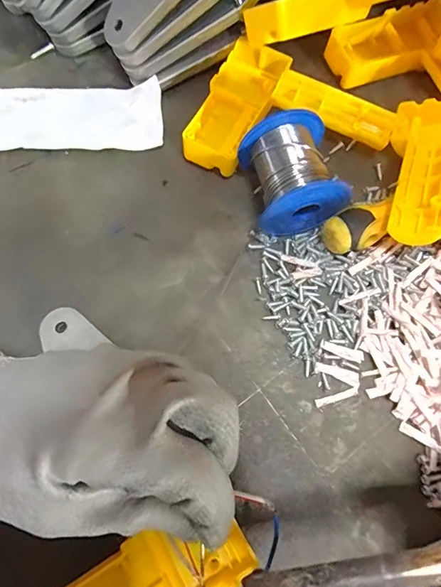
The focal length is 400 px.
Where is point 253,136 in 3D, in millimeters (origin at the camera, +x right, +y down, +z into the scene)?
(23, -108, 274)

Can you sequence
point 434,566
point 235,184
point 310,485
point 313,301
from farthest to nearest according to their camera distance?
point 235,184 → point 313,301 → point 310,485 → point 434,566

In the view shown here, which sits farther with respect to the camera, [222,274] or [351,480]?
[222,274]

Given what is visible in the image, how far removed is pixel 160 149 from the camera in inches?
12.46

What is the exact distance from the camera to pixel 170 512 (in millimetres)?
156

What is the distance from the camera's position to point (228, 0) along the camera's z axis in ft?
0.996

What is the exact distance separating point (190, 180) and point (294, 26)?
0.139 m

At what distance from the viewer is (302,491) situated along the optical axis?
9.86 inches

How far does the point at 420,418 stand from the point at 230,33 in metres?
0.329

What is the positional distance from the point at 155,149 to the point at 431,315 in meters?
0.239

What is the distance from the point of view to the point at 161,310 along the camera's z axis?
0.940 ft

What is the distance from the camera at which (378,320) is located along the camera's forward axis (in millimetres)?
279

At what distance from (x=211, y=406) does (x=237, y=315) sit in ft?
0.452

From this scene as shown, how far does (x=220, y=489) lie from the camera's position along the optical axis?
5.84 inches

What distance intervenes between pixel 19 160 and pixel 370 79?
0.990 ft

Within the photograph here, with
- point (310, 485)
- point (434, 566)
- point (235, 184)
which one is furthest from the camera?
point (235, 184)

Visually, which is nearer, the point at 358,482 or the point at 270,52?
the point at 358,482

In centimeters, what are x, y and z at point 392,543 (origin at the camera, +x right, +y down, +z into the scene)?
(10.3, 15.0, 24.0)

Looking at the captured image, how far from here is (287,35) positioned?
306 mm

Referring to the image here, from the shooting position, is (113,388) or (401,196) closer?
(113,388)

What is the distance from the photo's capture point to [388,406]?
268mm

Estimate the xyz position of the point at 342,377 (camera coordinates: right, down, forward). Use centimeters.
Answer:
(8.2, 5.6, 26.9)

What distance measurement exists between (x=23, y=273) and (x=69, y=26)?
21.0 cm
